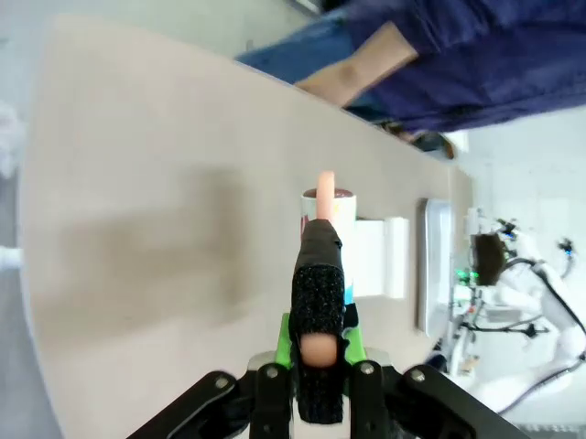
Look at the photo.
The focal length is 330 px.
Say whether the spot at (36, 100) sits closer to the lens than the spot at (163, 281) does. True or false? Answer: true
I want to know how far the spot at (454, 195) is from the camera. A rough figure will do. Don't use digits. Answer: two hundred five centimetres
quick q: the spot at (526, 219) under 200 centimetres from the cam? True or false? Answer: false
What's the camera depth reading for the spot at (222, 311)? A rough figure will do. Don't use digits. Answer: twenty-nine centimetres
Which is nearest the camera out of the spot at (220, 319) and the spot at (295, 206)? Answer: the spot at (220, 319)
